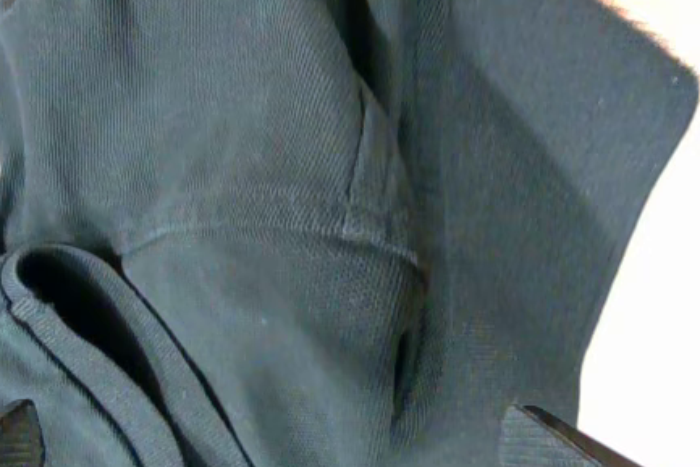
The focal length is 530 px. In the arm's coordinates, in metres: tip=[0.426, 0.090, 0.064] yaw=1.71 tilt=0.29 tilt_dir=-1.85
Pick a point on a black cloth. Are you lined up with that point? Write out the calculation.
Black cloth: at (267, 254)
Spot straight below the gripper: (327, 324)
Error right in the picture ≈ -0.017 m
Error up in the picture ≈ 0.017 m
Picture right, in the arm's axes = (cos(yaw), sin(yaw)) = (cos(1.71), sin(1.71)) = (-0.139, 0.990)
Picture up, in the arm's axes = (-sin(yaw), cos(yaw)) = (-0.990, -0.139)
Move = error right × picture right + error up × picture up = -0.017 × (-0.139, 0.990) + 0.017 × (-0.990, -0.139) = (-0.014, -0.019) m
Goal = tip + move = (0.426, 0.090) + (-0.014, -0.019) = (0.412, 0.071) m
Length of the move = √((-0.014)² + (-0.019)²) = 0.024 m
Lined up (within 0.02 m)? 0.024 ≥ 0.02, so no
